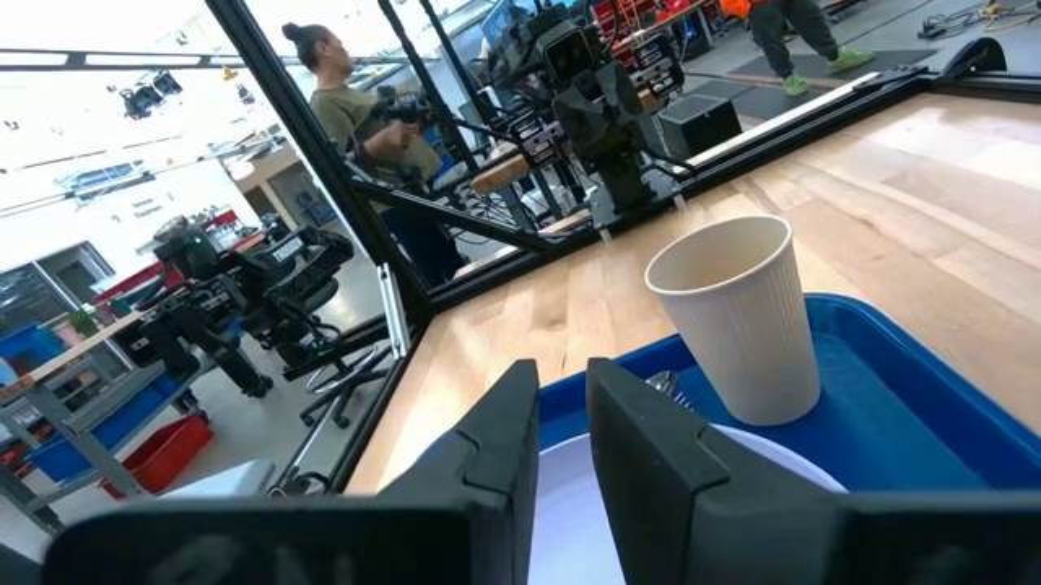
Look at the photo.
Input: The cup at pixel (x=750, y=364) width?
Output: The cup at pixel (x=750, y=364): about 6.6 centimeters.
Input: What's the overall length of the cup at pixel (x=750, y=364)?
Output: I'd put the cup at pixel (x=750, y=364) at 11.9 centimeters.
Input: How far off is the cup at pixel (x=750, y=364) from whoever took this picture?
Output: Looks like 28.6 centimeters.
